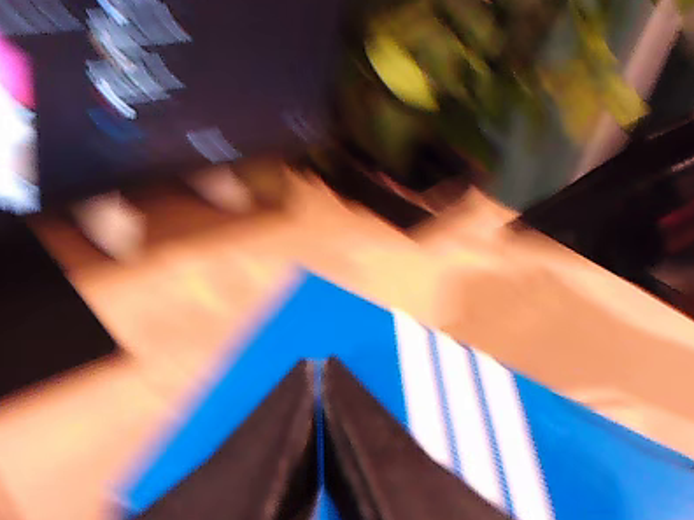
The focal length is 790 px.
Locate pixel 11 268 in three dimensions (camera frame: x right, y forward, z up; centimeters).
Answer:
(-24.6, 57.2, -0.7)

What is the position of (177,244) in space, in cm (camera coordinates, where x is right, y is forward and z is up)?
(-14.1, 65.4, 1.3)

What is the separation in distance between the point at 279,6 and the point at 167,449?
0.290m

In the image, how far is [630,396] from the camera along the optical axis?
25.63 inches

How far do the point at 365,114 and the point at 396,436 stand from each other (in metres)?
0.614

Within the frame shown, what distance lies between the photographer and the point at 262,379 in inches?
15.88

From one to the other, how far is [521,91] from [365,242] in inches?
7.99

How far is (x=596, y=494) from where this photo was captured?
0.404m

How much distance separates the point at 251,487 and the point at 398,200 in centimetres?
65.8

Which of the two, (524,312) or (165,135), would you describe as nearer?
(165,135)

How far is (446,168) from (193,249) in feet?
0.964

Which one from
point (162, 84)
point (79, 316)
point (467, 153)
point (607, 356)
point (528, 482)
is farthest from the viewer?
point (467, 153)

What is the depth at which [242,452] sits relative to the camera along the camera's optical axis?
0.323ft

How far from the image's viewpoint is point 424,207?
73.3 cm

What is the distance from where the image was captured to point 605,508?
398mm

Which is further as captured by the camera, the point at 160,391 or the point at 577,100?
the point at 577,100

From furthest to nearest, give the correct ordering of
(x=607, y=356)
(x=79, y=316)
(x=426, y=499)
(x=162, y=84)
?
(x=607, y=356), (x=79, y=316), (x=162, y=84), (x=426, y=499)

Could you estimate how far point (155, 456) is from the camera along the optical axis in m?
0.355

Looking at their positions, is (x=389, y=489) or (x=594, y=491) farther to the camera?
(x=594, y=491)

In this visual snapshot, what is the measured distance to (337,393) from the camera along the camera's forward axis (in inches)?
4.62

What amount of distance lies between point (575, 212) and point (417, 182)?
1.185 feet

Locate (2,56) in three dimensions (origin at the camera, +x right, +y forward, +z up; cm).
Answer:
(-17.6, 39.2, 10.4)

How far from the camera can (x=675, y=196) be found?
1.272 ft
